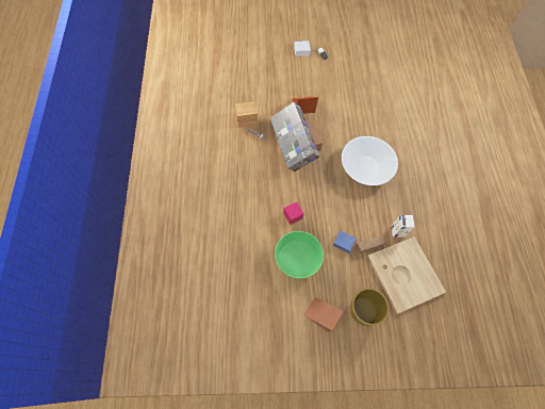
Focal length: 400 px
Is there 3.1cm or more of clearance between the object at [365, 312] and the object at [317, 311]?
no
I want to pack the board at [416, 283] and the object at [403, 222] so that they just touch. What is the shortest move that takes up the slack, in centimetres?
0.9cm
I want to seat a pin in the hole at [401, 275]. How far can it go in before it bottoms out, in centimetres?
0.9cm
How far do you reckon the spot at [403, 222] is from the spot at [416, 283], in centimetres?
13.9cm
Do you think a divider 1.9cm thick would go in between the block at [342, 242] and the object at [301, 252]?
yes
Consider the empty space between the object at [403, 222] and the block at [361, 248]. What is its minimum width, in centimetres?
3.0cm
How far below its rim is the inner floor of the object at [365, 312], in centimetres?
5.4cm
